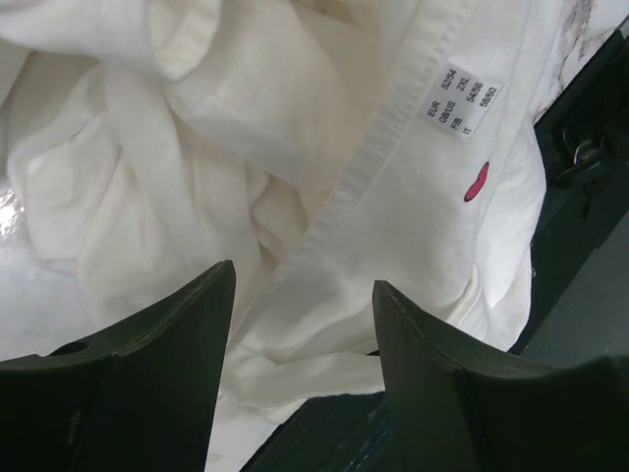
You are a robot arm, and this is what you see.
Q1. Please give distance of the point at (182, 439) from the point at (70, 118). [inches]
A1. 5.5 inches

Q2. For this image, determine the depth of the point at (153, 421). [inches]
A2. 3.1 inches

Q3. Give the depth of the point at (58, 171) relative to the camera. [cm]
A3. 16.0 centimetres

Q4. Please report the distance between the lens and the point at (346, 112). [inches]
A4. 5.6 inches

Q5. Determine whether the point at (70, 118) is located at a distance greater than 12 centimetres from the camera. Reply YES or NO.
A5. YES

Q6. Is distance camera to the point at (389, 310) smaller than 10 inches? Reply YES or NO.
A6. YES

